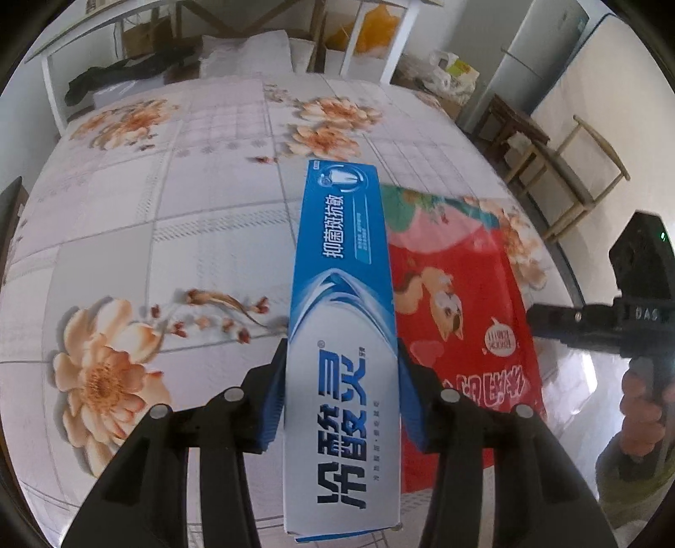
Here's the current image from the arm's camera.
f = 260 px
Check the photo: how much farther is the spot at (243,184) than the flowered tablecloth @ (169,236)?
A) 4.2 in B) 1.4 in C) 0.8 in D) 2.4 in
Answer:
B
Range to the red bag @ (456,304)?
A) 6.8 in B) 12.6 in C) 3.7 in D) 2.0 in
Answer:
A
What's farther from the viewpoint: the spot at (161,421) or the spot at (462,381)?
A) the spot at (462,381) B) the spot at (161,421)
Answer:
A
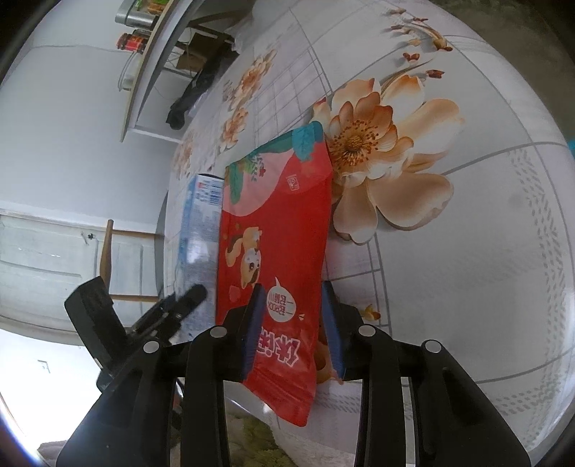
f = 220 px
Range to the flat red snack bag @ (277,223)?
A) 8.6 in B) 5.5 in
Answer:
B
What's farther from the viewpoint: the spot at (305,236) or the spot at (201,78)?
A) the spot at (305,236) B) the spot at (201,78)
Answer:
B
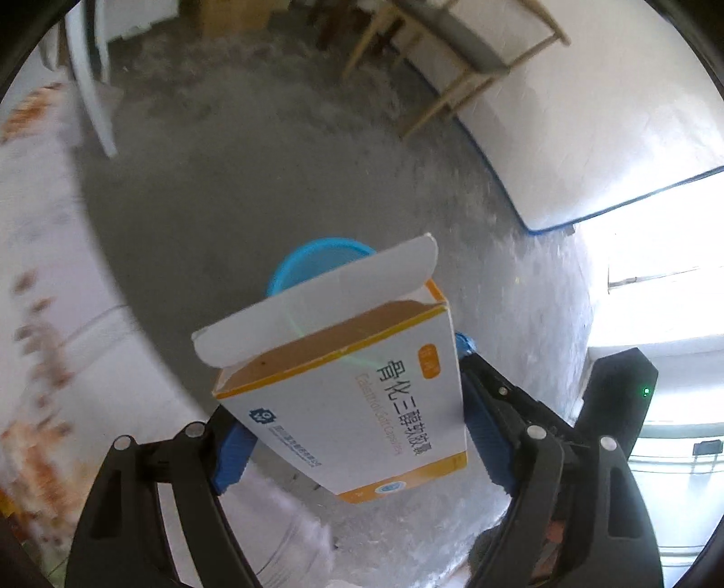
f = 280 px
Range to the grey concrete floor @ (272,158)?
A) 25.7 in B) 42.7 in
Answer:
A
What's farther from the viewpoint: the spot at (302,478) or the spot at (574,381)?
A) the spot at (574,381) B) the spot at (302,478)
Answer:
A
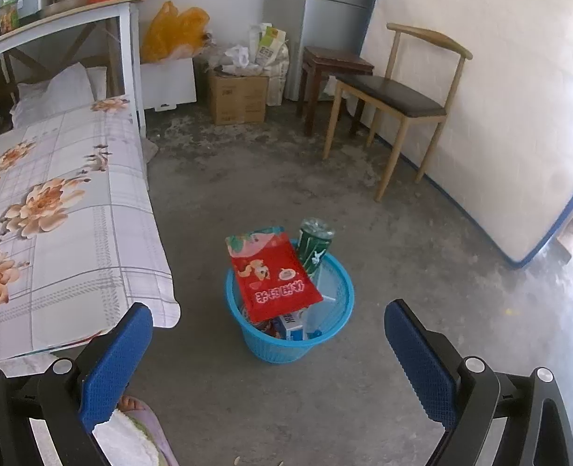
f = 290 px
Range to the grey concrete floor @ (356,410)?
A) 23.0 in B) 73.6 in C) 12.8 in D) 41.1 in
Answer:
A
What's farther from the viewpoint: the spot at (394,15) or the crushed green drink can @ (314,244)?
A) the spot at (394,15) B) the crushed green drink can @ (314,244)
Answer:
A
